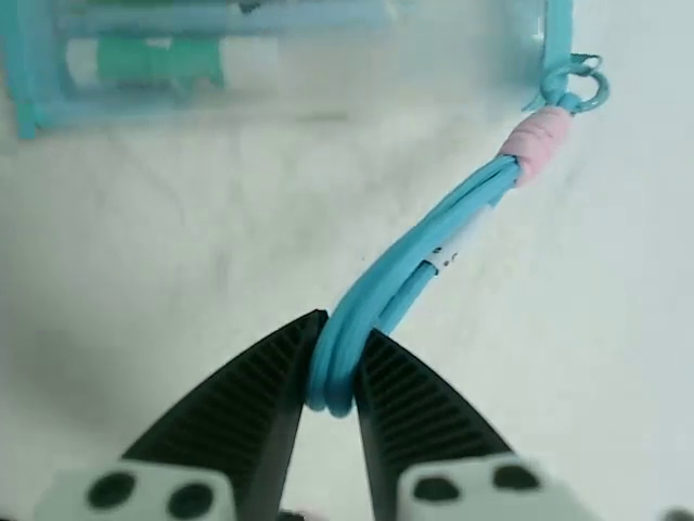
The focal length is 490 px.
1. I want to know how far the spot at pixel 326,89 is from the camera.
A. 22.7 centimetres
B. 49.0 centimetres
A. 22.7 centimetres
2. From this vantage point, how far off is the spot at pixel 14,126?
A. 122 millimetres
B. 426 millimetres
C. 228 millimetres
C. 228 millimetres
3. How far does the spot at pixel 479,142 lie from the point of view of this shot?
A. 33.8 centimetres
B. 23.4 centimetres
B. 23.4 centimetres
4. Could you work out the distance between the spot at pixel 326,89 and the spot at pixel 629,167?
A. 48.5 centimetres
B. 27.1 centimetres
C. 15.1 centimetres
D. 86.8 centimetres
C. 15.1 centimetres
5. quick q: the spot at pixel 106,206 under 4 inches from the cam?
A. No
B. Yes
A. No
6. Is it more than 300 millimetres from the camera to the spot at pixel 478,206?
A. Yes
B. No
B. No
